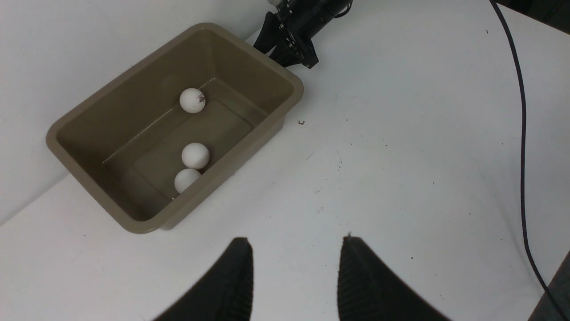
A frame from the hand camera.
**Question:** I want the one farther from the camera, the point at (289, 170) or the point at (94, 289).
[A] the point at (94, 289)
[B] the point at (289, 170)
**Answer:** [B] the point at (289, 170)

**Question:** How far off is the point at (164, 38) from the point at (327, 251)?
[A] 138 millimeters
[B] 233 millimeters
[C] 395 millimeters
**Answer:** [C] 395 millimeters

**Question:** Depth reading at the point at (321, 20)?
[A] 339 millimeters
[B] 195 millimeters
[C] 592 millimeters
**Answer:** [C] 592 millimeters

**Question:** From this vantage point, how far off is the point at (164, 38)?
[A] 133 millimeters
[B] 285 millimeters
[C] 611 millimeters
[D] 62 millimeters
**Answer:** [C] 611 millimeters

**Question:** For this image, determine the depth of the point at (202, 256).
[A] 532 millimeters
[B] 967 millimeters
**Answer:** [A] 532 millimeters

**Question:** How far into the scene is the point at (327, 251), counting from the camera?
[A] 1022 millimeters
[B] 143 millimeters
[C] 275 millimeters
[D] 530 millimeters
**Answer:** [D] 530 millimeters

